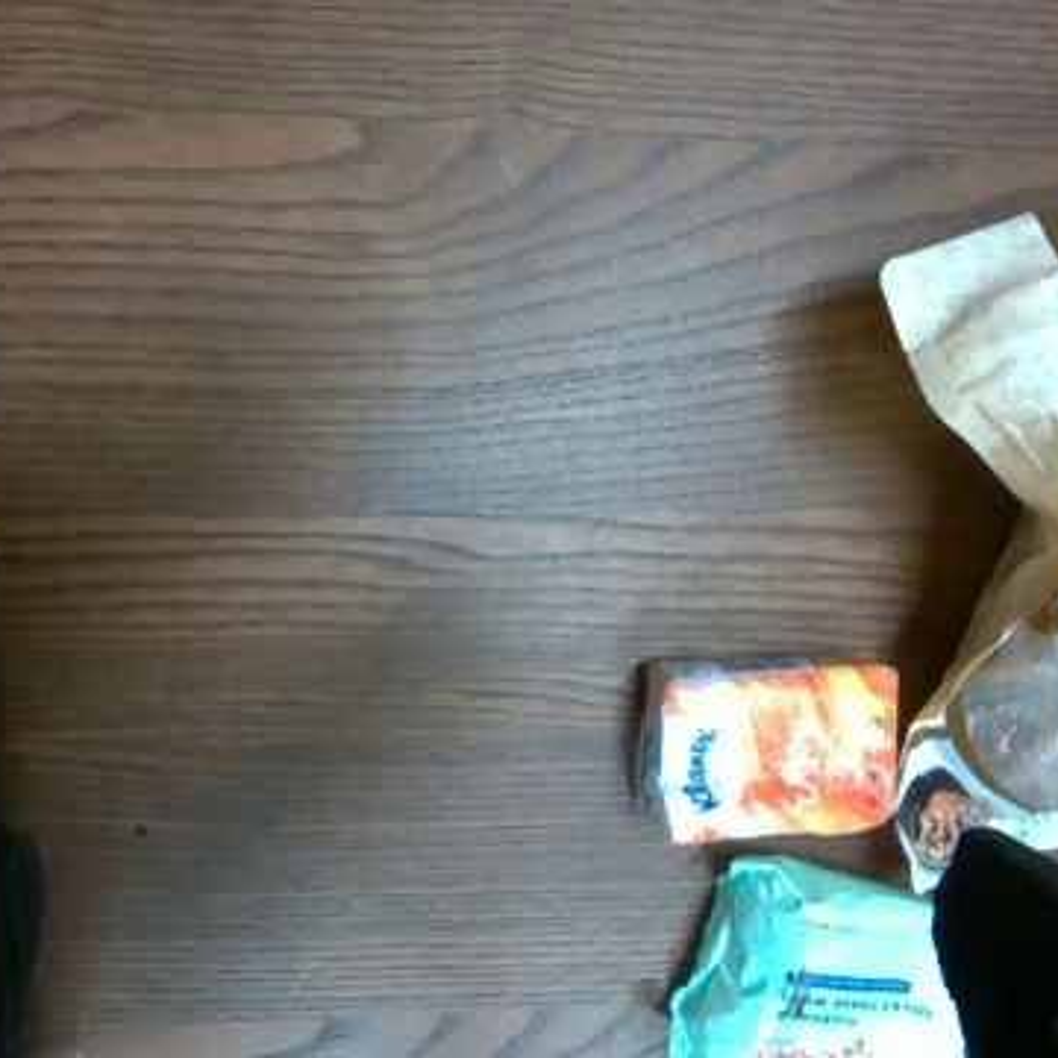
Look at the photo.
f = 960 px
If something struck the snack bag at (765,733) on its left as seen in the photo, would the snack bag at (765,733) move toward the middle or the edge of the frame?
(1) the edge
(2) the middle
1
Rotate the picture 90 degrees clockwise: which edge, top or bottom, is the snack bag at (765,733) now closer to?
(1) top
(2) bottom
2
